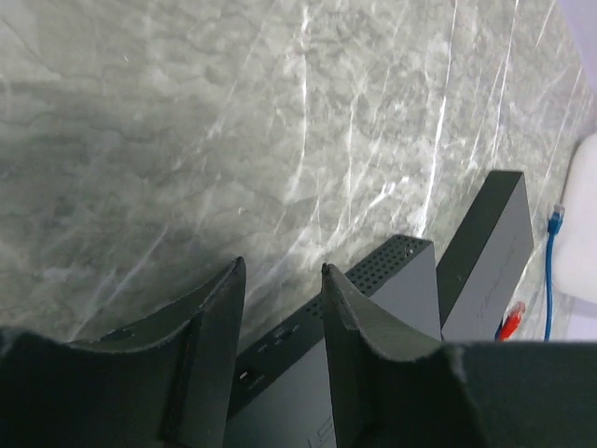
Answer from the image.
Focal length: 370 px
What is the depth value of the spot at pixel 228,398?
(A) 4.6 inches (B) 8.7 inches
A
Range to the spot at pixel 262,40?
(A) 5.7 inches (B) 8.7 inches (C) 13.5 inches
A
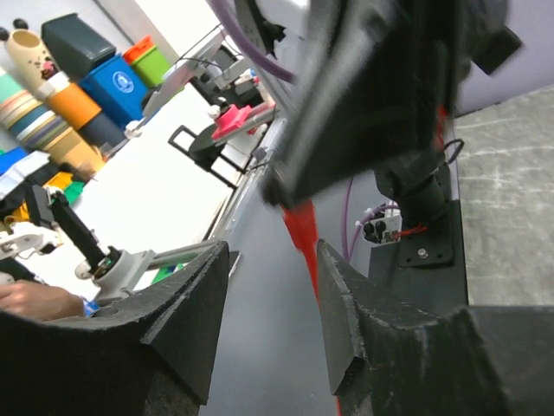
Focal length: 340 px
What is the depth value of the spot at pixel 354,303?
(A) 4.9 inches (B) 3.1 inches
B
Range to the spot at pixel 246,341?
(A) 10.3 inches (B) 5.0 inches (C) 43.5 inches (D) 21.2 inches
D
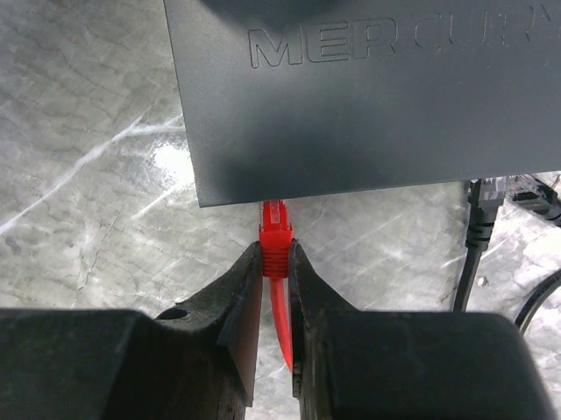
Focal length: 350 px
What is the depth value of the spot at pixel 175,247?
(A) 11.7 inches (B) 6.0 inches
B
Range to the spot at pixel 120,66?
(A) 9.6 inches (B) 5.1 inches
B
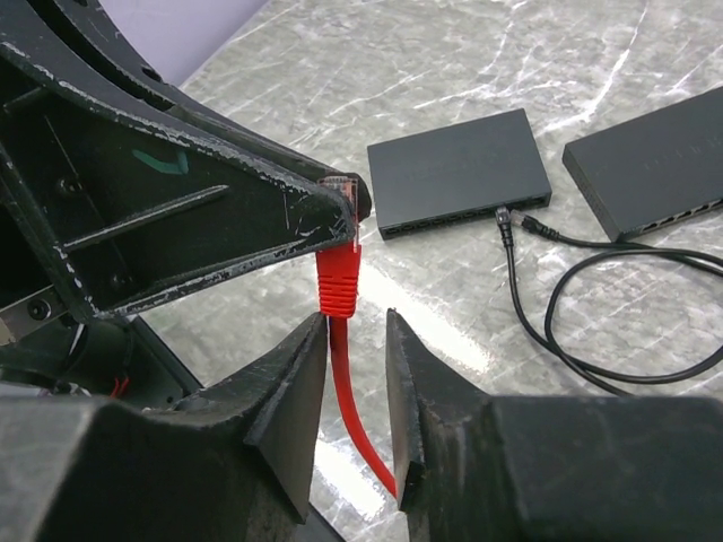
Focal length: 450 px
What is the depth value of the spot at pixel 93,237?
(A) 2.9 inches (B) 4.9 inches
B
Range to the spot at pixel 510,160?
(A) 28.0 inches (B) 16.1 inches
B
